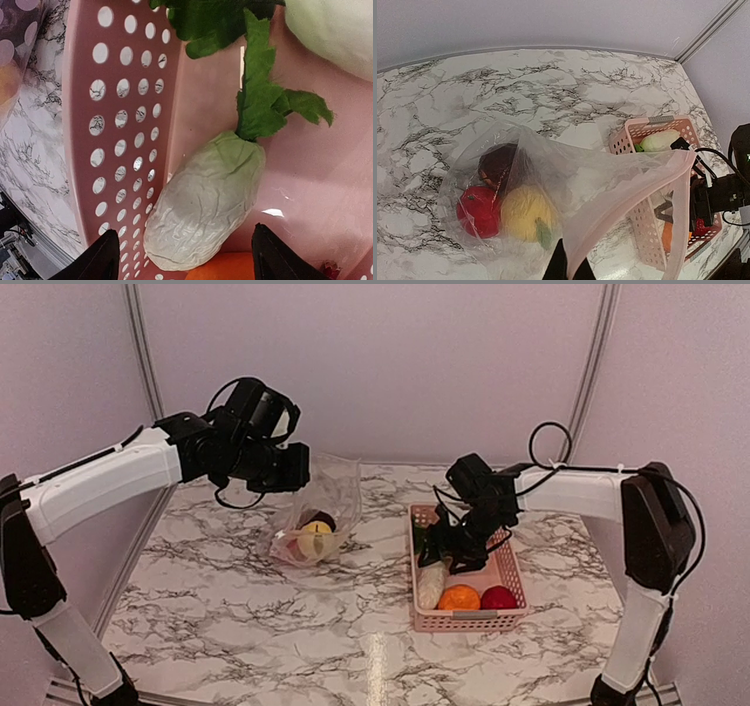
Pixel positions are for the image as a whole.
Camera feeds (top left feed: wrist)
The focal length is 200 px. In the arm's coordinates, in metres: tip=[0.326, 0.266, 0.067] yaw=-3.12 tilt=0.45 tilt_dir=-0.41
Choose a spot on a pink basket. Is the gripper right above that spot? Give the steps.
Pink basket: pixel (117, 116)
Spot straight below the gripper: (188, 233)
Offset right in the picture: about -0.033 m
Offset up in the picture: about 0.061 m
Picture right, in the arm's axes = (cos(yaw), sin(yaw)) = (cos(-3.12), sin(-3.12)) = (-1.000, -0.022)
Picture up, in the arm's axes = (-sin(yaw), cos(yaw)) = (0.022, -1.000)
Move = offset right * picture right + offset up * picture up = -0.033 * (-1.000, -0.022) + 0.061 * (0.022, -1.000) = (0.034, -0.060) m
New position = tip + move = (0.326, 0.266) + (0.034, -0.060) = (0.360, 0.206) m
Length of the move = sqrt(0.034^2 + (-0.060)^2) = 0.069 m
Lined up (within 0.02 m)? 0.069 >= 0.02, so no
